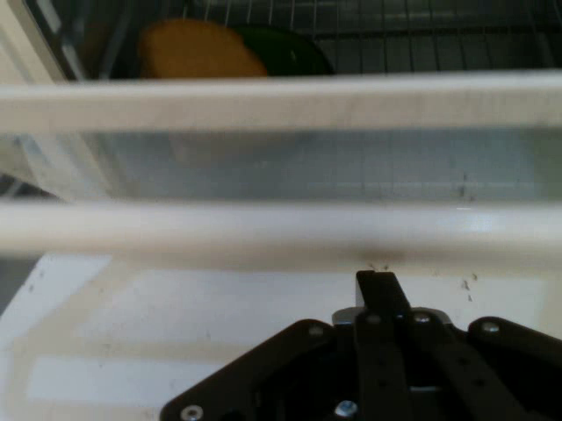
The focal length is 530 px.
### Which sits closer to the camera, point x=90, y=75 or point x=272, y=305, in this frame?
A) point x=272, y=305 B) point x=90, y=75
B)

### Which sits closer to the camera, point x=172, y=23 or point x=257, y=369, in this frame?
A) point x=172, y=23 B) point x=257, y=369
B)

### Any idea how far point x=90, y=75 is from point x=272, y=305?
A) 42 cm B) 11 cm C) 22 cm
C)

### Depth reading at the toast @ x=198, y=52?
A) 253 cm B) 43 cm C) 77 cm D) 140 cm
B)

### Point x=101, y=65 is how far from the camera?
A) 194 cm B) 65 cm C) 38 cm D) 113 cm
C)

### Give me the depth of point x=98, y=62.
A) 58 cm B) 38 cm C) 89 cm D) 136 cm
B)

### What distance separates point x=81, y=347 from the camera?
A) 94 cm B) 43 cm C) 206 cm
B)

